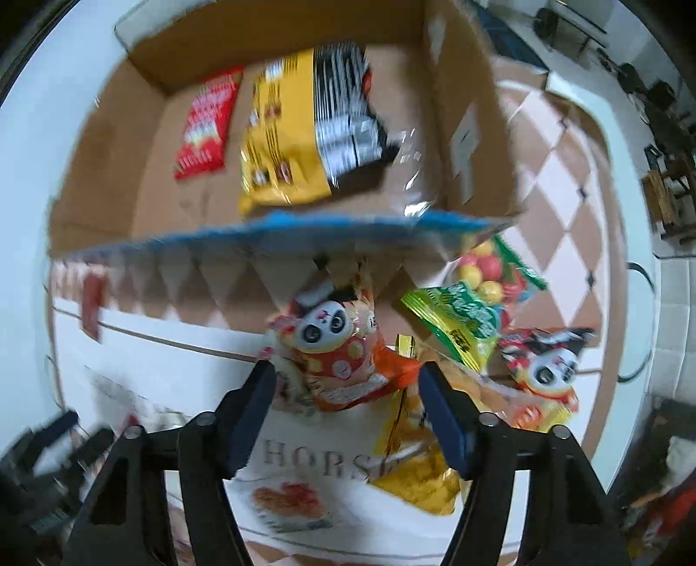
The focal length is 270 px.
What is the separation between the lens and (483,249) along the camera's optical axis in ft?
0.557

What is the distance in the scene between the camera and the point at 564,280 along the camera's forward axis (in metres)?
0.157

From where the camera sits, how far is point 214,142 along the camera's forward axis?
197 millimetres

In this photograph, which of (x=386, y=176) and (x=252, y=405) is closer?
(x=252, y=405)

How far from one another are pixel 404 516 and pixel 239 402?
0.618 feet

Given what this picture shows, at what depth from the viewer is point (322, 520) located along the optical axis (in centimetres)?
17.0

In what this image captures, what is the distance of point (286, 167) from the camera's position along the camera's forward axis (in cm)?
17.0

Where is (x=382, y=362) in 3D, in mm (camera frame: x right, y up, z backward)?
(21, -44, -161)

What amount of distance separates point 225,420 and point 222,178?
0.207 metres

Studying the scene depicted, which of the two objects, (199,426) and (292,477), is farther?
(292,477)

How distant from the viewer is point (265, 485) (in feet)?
0.595

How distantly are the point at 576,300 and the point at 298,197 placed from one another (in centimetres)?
22.6

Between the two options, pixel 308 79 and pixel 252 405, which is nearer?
pixel 252 405

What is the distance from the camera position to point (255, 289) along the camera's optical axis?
0.191 meters

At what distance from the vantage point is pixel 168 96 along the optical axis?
211 mm

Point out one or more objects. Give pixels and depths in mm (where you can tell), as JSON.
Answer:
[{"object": "cardboard box", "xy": [457, 130]}, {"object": "green candy bag", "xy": [470, 314], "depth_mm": 164}, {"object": "red packet", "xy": [205, 126], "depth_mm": 197}]

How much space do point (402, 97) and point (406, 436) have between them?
0.878 ft

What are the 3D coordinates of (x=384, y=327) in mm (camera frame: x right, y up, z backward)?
(25, -24, -179)
